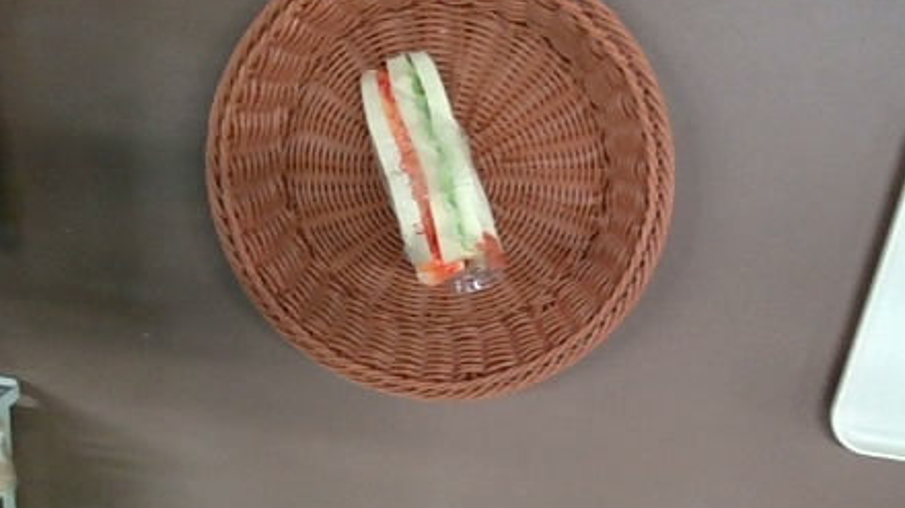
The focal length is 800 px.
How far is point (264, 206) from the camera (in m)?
0.540
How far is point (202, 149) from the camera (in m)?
0.556
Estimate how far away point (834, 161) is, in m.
0.540
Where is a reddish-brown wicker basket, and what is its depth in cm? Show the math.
Location: (550, 83)
Edges: (208, 166), (671, 166)
Span in the image = 671 - 208 = 463 px
True span: about 29.3 cm
Depth = focal length * true span / span in the image = 800 * 29.3 / 463 = 50.6 cm
